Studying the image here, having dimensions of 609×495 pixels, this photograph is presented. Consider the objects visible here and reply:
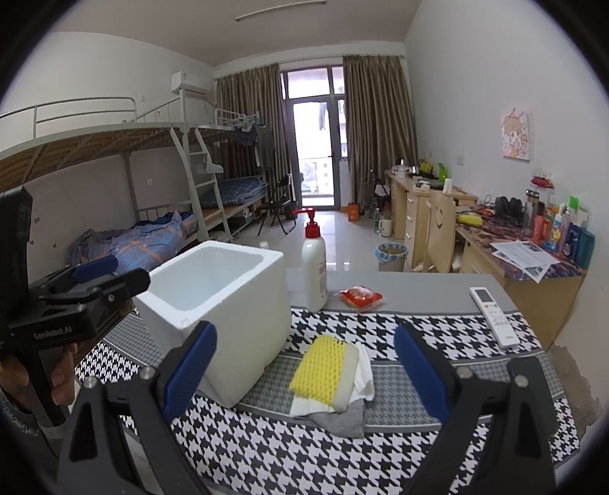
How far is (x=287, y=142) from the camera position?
3.585m

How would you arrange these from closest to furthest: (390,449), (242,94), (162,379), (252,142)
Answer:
(162,379)
(390,449)
(252,142)
(242,94)

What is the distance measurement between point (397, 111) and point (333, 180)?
164.5cm

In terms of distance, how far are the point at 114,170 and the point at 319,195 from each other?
326.3 centimetres

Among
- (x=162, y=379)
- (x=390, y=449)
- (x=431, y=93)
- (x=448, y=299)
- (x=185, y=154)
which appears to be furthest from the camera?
(x=431, y=93)

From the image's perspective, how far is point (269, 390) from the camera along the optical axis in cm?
29.3

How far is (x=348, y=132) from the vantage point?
3.266m

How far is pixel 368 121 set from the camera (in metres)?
3.098

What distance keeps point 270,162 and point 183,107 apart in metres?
2.124

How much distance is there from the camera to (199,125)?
74.29 inches

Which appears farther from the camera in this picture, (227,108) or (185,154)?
(227,108)

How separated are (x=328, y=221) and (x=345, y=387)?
130.74 inches

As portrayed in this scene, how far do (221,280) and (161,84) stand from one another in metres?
3.534

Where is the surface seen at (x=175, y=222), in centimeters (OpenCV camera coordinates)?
(-100.6, -28.0, 158.7)

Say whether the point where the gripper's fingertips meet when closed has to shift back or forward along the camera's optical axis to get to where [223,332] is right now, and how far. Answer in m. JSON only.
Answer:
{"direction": "forward", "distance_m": 0.106}

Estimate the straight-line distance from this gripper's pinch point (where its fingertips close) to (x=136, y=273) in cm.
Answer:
12.8

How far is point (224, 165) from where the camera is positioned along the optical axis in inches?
151.78

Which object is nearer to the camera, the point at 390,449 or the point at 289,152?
the point at 390,449

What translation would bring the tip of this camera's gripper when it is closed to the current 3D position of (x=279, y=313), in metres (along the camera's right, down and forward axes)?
(-0.039, 0.043, 0.205)

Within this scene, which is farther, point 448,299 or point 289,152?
point 289,152

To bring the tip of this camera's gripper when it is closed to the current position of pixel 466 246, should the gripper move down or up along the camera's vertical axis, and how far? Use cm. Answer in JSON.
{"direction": "up", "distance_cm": 8.9}

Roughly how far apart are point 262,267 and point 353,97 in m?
3.809

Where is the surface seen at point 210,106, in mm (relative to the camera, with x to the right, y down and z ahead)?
(-1720, -2751, 3296)

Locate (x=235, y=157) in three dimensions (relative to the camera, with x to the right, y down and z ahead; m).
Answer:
(-1.265, -1.819, 3.775)

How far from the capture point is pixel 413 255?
181.8 centimetres

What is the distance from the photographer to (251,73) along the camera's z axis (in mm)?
3039

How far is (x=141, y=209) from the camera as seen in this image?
7.116 ft
